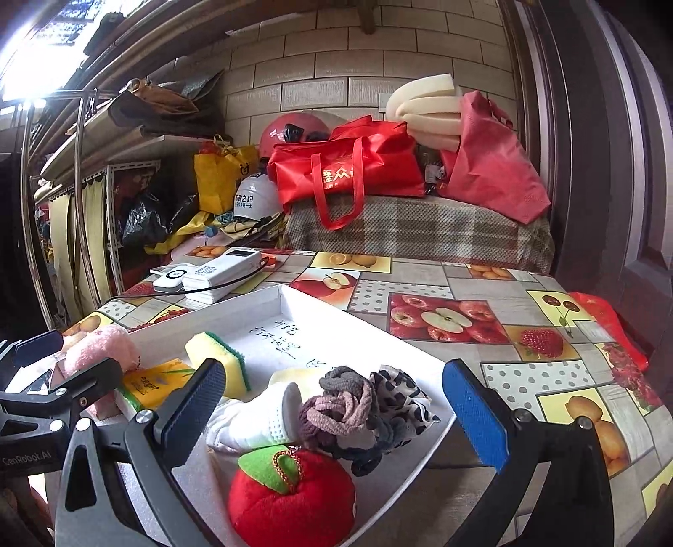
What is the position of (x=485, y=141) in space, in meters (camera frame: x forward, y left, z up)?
(0.486, -0.374, 0.354)

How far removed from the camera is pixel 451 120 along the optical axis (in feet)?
1.80

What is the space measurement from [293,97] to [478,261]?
90.5 cm

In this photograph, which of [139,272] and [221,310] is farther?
[139,272]

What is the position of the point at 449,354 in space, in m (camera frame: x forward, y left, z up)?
(0.254, -0.125, -0.075)

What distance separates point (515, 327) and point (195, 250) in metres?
0.68

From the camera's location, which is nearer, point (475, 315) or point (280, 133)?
point (475, 315)

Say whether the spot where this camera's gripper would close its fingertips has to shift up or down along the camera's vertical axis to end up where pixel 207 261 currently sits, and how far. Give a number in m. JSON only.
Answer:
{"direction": "up", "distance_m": 0.087}

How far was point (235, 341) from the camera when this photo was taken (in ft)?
0.88

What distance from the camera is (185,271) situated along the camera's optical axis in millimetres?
426

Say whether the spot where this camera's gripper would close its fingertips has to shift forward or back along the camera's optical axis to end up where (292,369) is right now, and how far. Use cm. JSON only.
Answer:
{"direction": "forward", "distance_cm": 10.0}

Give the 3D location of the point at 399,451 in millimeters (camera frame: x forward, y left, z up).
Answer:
(152, -47, -118)

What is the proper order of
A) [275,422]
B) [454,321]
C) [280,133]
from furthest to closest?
[280,133], [454,321], [275,422]

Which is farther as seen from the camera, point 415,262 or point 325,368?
point 415,262

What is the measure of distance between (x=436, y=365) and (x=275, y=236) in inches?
26.61

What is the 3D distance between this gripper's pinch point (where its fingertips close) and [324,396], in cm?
2.2

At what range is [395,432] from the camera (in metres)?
0.13

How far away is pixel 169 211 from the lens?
822 millimetres

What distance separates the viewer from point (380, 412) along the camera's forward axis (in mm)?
144

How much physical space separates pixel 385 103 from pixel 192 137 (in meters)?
0.70

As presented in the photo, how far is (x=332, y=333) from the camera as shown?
260mm

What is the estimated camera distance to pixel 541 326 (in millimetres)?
284

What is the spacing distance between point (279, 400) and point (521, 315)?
365 millimetres

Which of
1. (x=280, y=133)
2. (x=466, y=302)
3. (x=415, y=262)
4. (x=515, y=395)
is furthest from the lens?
(x=280, y=133)

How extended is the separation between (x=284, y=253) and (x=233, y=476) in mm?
475

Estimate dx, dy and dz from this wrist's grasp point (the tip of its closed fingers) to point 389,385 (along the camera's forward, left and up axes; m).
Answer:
(0.037, -0.037, -0.033)

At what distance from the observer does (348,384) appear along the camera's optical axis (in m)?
0.12
